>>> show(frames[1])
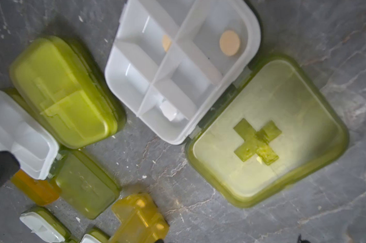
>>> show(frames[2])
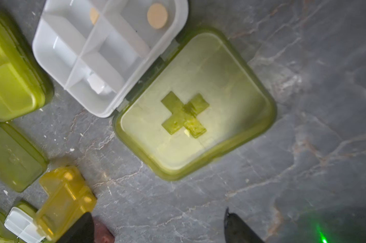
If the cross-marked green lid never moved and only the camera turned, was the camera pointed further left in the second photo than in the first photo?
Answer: No
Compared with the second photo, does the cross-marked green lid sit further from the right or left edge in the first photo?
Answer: Left
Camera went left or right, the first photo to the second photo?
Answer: Right
